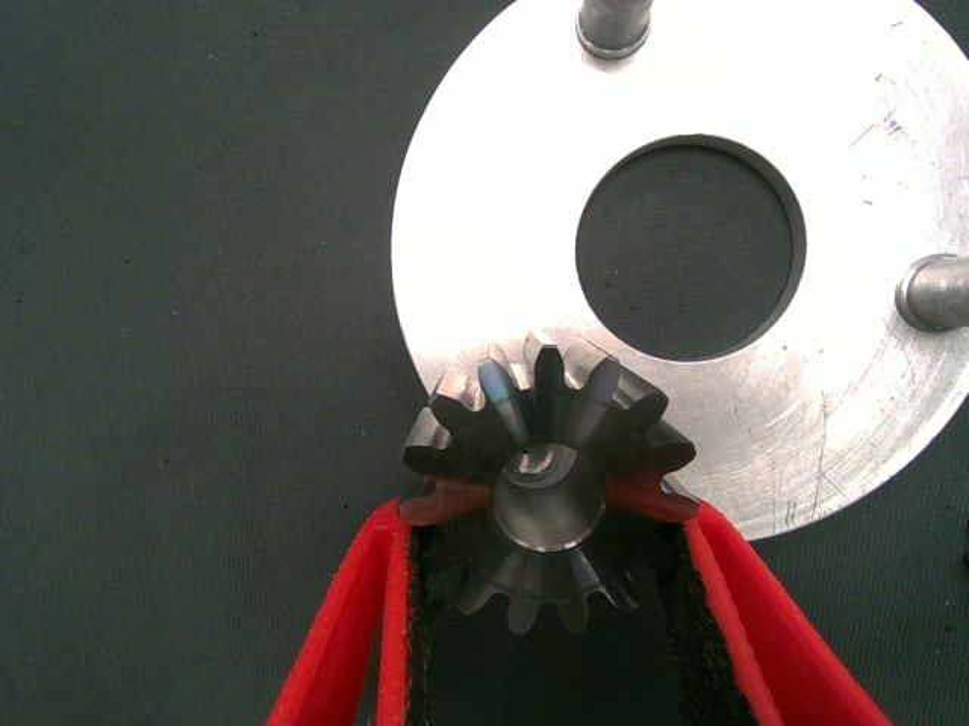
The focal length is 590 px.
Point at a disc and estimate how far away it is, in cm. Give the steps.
Position in the image: (454, 289)
Opposite edges: (392, 269), (906, 269)
Apparent size = 906 - 392 = 514 px
True size ≈ 11.9 cm
Depth = focal length × true size / apparent size = 590 × 11.9 / 514 = 13.7 cm
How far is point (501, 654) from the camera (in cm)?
15.3
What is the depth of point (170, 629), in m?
0.161
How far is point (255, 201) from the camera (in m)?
0.150
